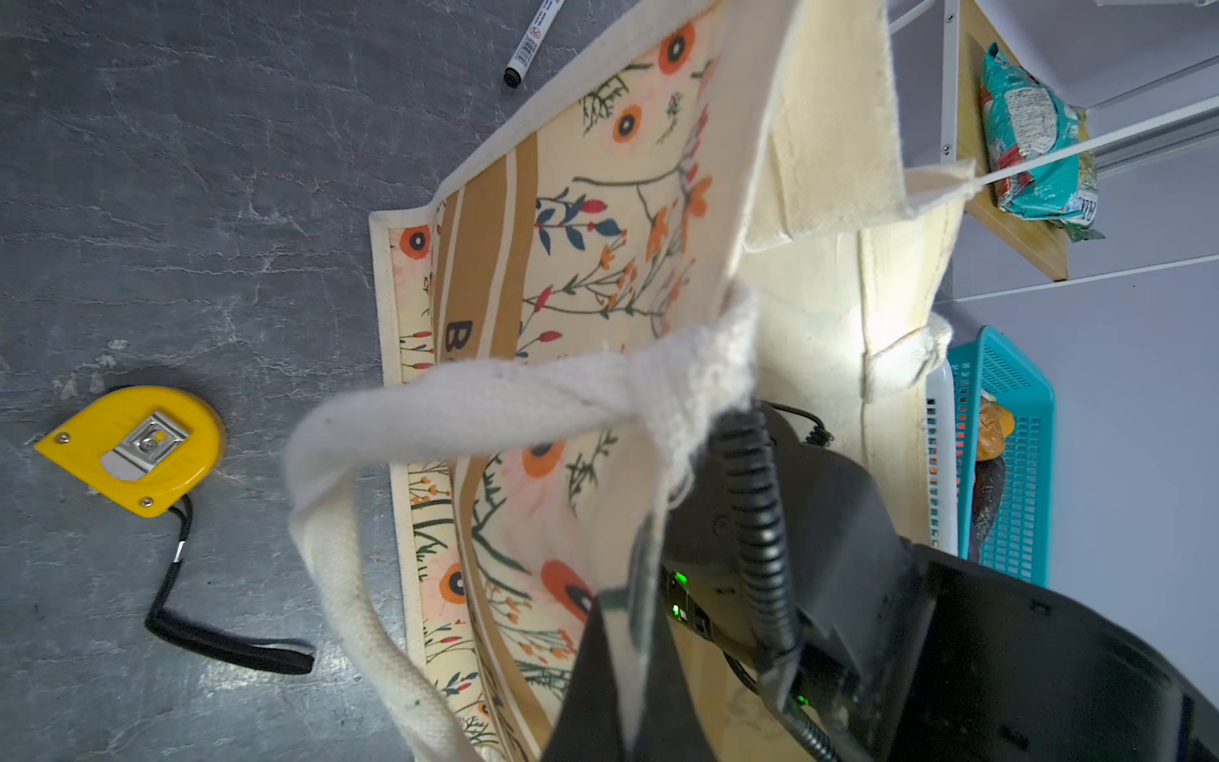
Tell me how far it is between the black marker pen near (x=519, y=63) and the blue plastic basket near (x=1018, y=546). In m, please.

0.865

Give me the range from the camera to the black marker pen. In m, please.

0.344

